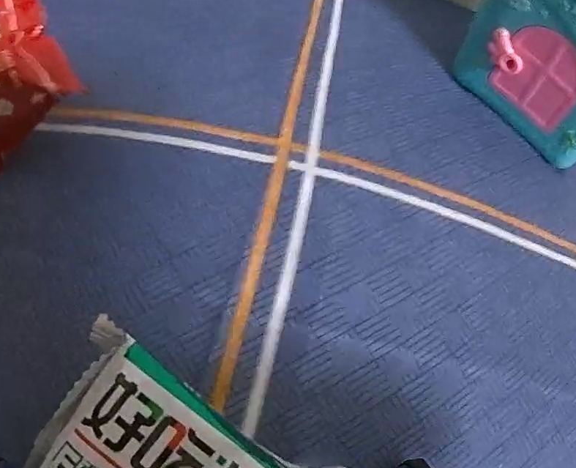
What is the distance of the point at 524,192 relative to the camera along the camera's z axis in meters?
0.165

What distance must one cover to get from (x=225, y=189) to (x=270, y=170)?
0.054ft

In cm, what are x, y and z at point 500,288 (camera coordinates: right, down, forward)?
(7.3, 1.5, 14.1)

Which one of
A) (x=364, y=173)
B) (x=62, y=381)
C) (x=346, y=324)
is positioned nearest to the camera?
(x=62, y=381)

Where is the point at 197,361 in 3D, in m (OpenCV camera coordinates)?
(-0.024, 0.034, 0.114)

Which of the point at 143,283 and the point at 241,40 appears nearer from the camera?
the point at 143,283

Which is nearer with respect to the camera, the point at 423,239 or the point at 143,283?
the point at 143,283

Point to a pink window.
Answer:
(558, 43)

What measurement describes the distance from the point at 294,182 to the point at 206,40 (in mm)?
79

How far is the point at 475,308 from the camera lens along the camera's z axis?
13.6 cm

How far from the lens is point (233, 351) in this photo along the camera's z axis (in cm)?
11.7

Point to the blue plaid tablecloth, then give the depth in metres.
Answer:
(448,326), 0.131 metres

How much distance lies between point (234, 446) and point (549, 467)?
4.27 inches

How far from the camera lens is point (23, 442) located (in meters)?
0.095

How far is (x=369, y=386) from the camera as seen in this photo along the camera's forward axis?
0.119 m

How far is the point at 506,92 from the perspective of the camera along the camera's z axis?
174 mm

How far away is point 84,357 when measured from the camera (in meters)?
0.109

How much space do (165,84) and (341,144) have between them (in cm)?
6.8

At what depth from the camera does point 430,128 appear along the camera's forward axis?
170mm
